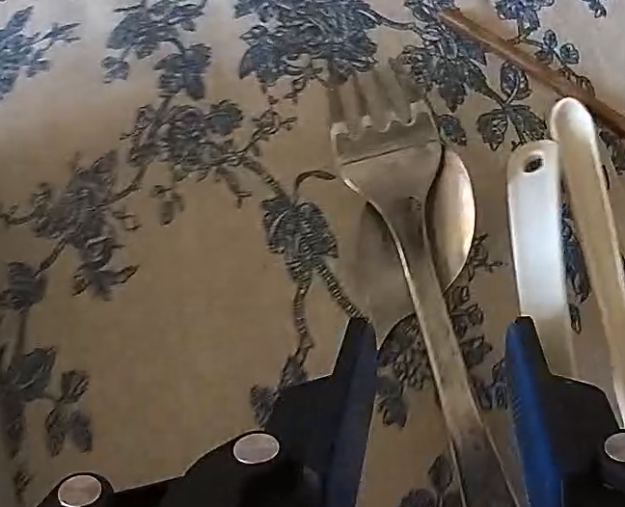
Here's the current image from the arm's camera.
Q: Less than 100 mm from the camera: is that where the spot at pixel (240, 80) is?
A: no
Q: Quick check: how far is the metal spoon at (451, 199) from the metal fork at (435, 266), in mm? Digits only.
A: 18
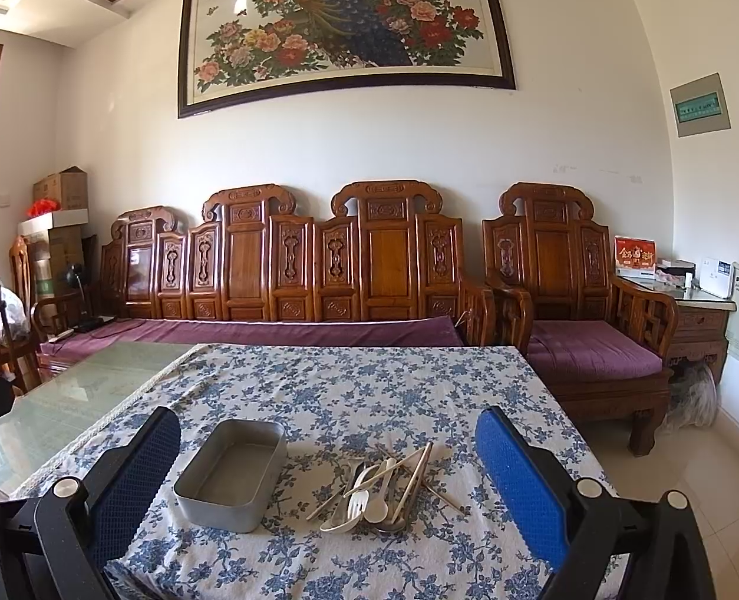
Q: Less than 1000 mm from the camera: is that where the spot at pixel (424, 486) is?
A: yes
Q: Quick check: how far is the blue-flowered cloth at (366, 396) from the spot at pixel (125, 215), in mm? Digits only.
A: 1941
